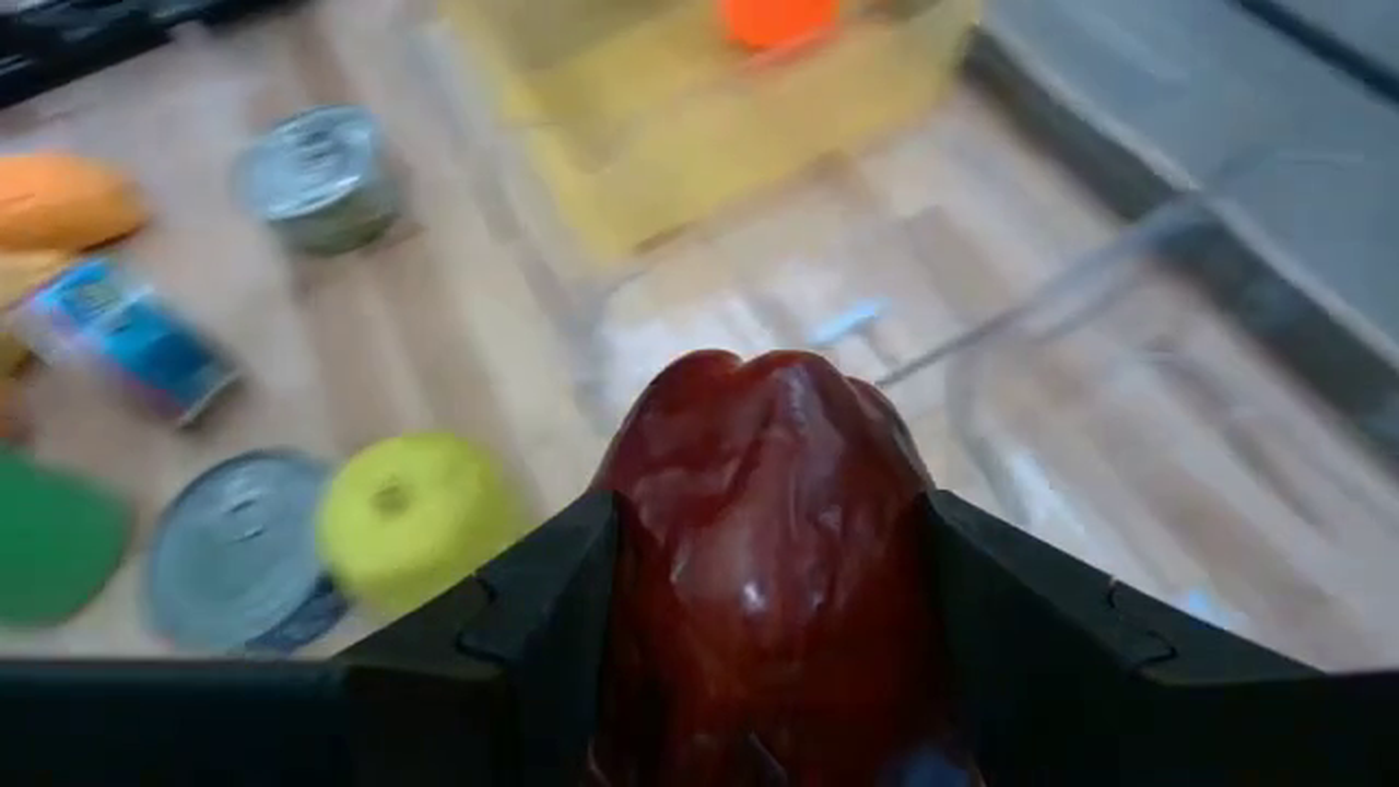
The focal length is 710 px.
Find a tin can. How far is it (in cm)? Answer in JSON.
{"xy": [318, 189], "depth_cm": 38.9}
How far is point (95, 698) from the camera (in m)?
0.04
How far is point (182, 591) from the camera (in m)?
0.29
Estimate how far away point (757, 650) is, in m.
0.08
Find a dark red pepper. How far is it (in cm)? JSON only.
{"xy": [774, 667], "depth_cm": 8.2}
